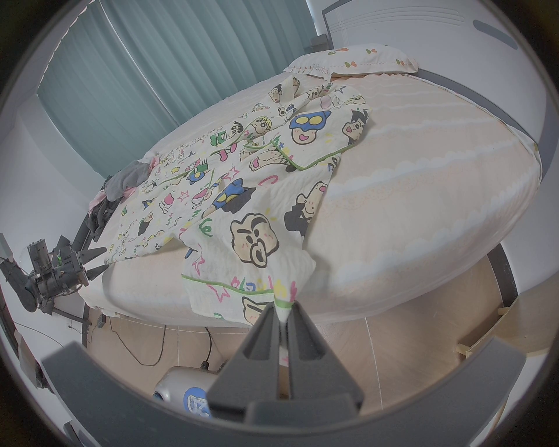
### Report the depth value at the point at (x=401, y=320).
A) 0.180 m B) 0.099 m C) 0.331 m D) 0.605 m
C) 0.331 m

### Report the depth value at the point at (x=284, y=144).
A) 0.165 m B) 0.068 m C) 0.044 m D) 0.106 m
A) 0.165 m

### Report the depth value at the point at (x=318, y=173).
A) 0.070 m B) 0.034 m C) 0.141 m D) 0.286 m
C) 0.141 m

